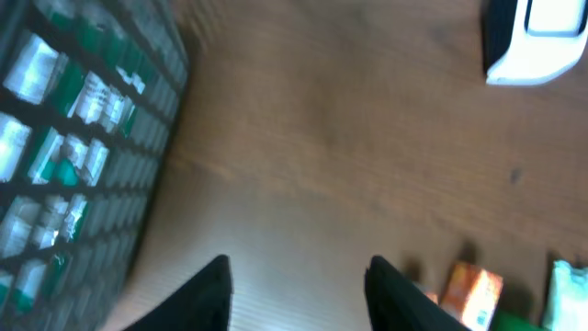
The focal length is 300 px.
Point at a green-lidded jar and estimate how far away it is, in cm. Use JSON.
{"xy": [50, 141], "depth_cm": 14.7}
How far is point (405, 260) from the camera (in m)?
0.362
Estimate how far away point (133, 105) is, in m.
0.225
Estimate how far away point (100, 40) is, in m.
0.165
